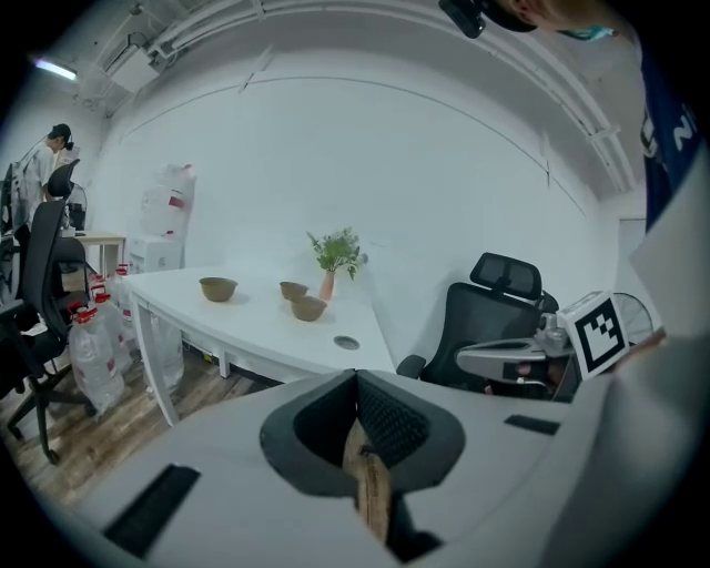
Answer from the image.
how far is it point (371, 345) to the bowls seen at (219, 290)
The Euclidean distance from point (371, 345) to the bowls seen at (219, 290) measures 0.450 m.
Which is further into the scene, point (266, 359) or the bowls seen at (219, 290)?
Seen from the camera, of point (266, 359) and the bowls seen at (219, 290) the further one is the bowls seen at (219, 290).
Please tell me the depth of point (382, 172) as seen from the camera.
In camera coordinates, point (382, 172) has a depth of 0.795 m.
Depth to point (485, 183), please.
From the lens, point (485, 183) is about 0.781 m away.
